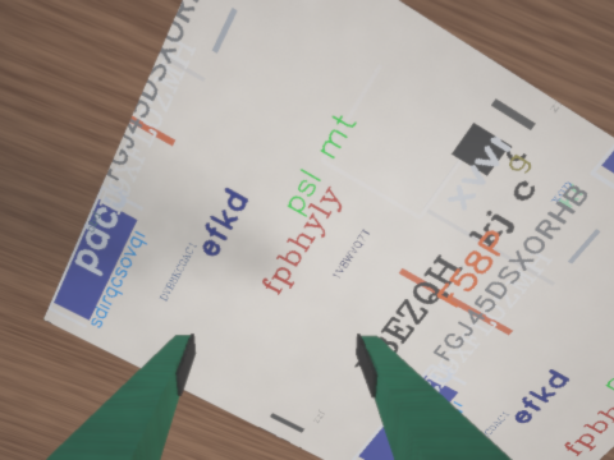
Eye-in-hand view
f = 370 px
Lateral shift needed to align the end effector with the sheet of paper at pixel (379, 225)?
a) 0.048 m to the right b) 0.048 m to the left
a)
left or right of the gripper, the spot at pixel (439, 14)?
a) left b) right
b)
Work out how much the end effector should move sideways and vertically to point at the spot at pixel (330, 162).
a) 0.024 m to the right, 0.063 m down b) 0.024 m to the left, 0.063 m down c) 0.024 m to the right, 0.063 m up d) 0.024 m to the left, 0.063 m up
c)
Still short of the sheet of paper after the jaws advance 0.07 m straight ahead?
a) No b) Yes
a)
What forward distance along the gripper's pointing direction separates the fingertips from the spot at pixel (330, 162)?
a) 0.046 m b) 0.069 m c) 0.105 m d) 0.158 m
a)
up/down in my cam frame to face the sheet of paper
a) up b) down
a)
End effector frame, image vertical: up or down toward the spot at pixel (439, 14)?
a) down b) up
b)
